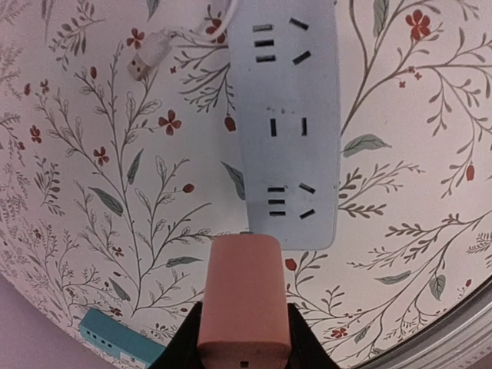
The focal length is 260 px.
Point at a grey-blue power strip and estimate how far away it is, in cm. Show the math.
Position in the image: (287, 124)
Edge pixels: (236, 127), (339, 121)
Size in the image = √((339 − 236)² + (127 − 121)²) = 103 px
Real size ≈ 4.3 cm
Distance from the camera = focal length × real size / size in the image = 260 × 4.3 / 103 = 10.9 cm
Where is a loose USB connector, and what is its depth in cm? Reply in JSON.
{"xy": [138, 65], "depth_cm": 12.8}
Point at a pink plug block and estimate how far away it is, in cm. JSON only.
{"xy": [244, 300], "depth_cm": 7.0}
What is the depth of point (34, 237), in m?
0.236
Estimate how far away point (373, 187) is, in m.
0.137
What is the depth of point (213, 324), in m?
0.064
